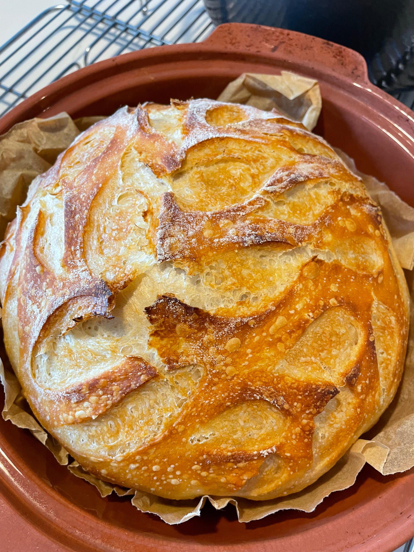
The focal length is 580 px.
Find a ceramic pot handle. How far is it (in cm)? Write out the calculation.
Position in the image: (290, 50)
Opposite edges: (214, 31), (366, 68)
Apparent span = sqrt((366 - 214)**2 + (68 - 31)**2) = 156 px
True span ~ 10.0 cm
Distance = focal length * true span / apparent span = 580 * 10.0 / 156 = 37.2 cm
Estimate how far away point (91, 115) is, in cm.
37.0
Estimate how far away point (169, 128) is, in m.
0.323
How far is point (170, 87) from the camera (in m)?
0.372
